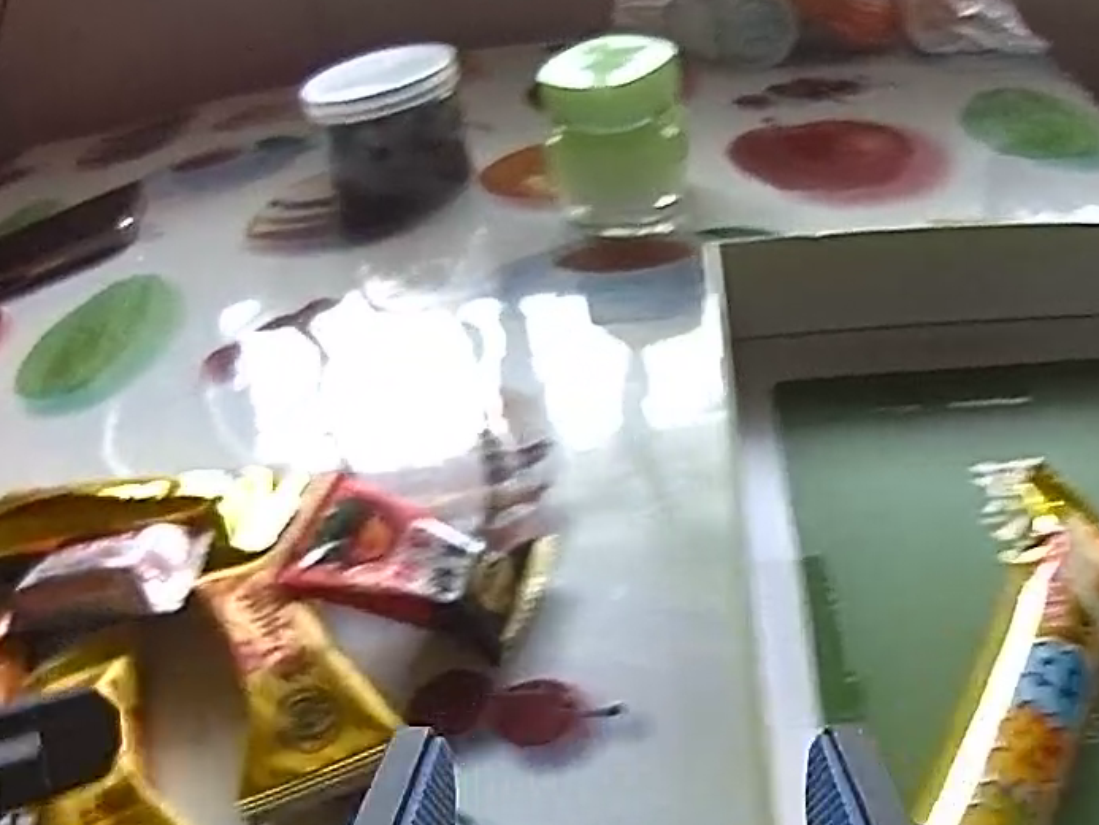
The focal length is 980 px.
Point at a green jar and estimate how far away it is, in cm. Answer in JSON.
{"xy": [611, 94], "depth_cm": 33.7}
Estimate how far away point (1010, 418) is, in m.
0.258
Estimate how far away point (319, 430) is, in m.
0.300
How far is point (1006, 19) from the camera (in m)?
0.430
